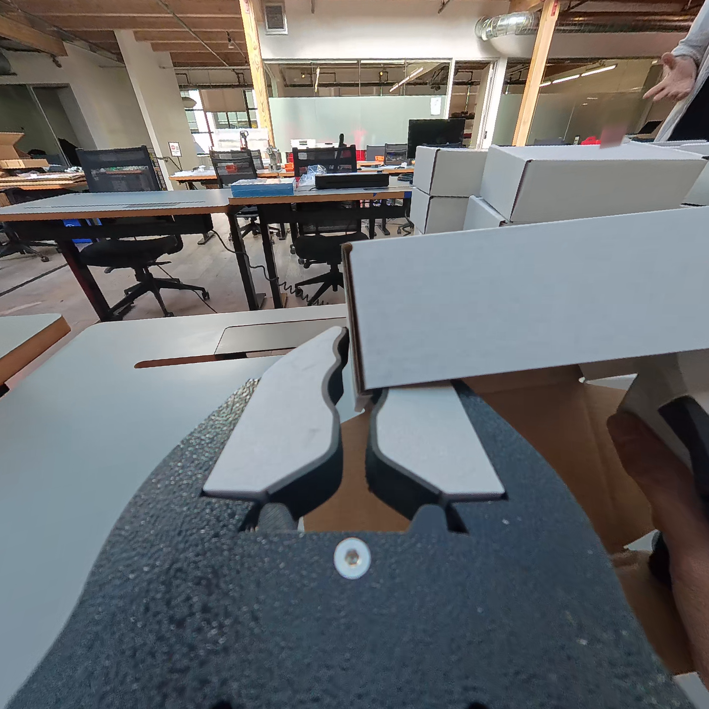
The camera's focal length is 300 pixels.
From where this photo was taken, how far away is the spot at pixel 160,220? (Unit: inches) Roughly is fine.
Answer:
That's 62 inches.
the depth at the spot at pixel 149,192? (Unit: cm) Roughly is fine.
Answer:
It's about 195 centimeters away.
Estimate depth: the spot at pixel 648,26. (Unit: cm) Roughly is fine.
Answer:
About 490 centimeters.
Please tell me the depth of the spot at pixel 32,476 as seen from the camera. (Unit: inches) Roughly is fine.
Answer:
Roughly 12 inches from the viewpoint.
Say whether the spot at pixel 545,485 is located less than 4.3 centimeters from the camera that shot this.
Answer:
No
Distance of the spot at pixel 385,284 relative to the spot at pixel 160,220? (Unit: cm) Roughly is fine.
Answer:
About 195 centimeters apart.
